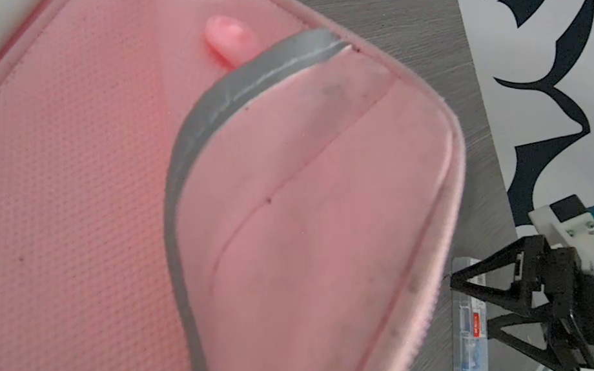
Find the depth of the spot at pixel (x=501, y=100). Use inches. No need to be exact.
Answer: 26 in from the camera.
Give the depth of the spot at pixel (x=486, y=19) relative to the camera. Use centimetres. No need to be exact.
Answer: Approximately 65 cm.
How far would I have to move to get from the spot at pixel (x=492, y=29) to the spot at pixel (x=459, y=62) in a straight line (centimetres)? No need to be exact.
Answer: Roughly 10 cm.
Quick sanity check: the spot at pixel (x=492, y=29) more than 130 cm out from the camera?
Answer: no
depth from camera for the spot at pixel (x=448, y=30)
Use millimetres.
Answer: 583 mm.
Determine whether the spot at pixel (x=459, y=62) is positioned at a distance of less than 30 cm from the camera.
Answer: no
